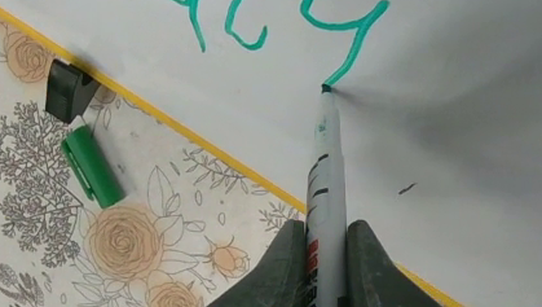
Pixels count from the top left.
From the look of it, the spot at pixel (188,71) is 22.1 centimeters from the camera.
A string stretched from the spot at pixel (246,226) to the spot at pixel (188,71) would measure 9.3 centimeters.
From the viewpoint of this photo, the spot at pixel (278,223) is 27.8 centimeters away.
